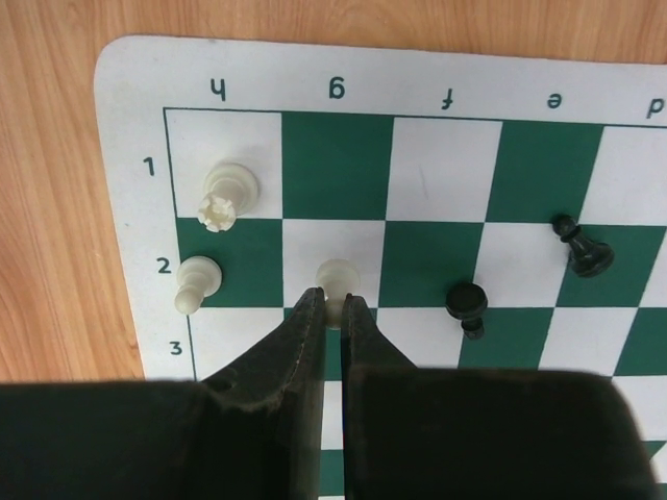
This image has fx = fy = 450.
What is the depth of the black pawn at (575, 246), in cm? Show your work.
Actual size ≈ 2.2 cm
Edge pixels: (555, 231), (604, 269)
Size in the image = √((604 - 555)² + (269 - 231)²) = 62 px
Distance = focal length · actual size / size in the image = 450 · 2.2 / 62 = 16.0 cm
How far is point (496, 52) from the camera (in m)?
0.14
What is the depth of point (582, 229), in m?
0.17
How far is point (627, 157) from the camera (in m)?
0.16
